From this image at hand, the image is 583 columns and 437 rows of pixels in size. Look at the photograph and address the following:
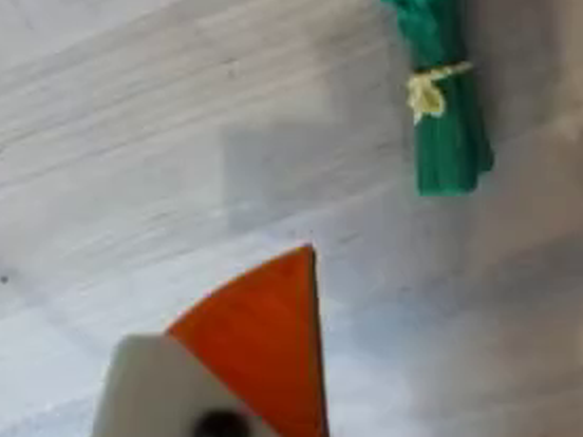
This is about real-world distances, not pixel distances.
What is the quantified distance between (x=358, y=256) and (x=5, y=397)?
0.562 ft

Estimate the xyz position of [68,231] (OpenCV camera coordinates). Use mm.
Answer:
(-91, 5, 320)

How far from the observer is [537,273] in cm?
31.2

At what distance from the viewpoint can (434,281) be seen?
316 millimetres

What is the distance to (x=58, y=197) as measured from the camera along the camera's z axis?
0.316 metres

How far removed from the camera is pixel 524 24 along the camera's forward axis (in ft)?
0.929

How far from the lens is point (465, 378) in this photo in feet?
1.080

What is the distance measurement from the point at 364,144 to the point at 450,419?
130 mm

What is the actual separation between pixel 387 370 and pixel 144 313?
0.352 feet

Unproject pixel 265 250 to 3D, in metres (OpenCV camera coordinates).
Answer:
(-0.011, 0.013, 0.317)

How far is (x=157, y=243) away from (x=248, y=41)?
0.297ft

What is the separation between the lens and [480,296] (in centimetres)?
31.7

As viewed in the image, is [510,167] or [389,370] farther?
[389,370]

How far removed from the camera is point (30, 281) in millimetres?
328

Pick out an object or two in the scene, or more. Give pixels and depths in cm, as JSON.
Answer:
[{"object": "vegetable", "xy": [434, 53], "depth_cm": 26.7}]

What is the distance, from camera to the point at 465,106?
0.897 feet

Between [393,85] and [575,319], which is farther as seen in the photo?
[575,319]
